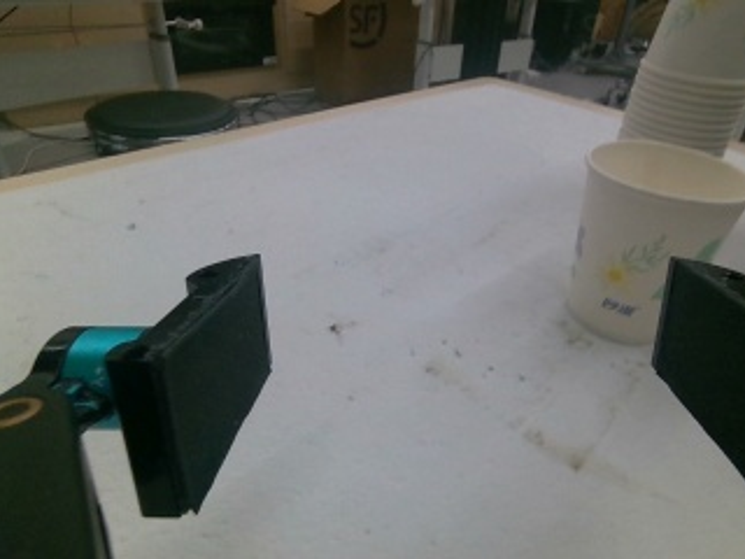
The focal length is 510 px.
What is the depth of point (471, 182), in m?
0.40
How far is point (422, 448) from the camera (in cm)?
18.8
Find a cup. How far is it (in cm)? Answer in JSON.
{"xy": [669, 196], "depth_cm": 20.1}
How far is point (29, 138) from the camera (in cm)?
184.8
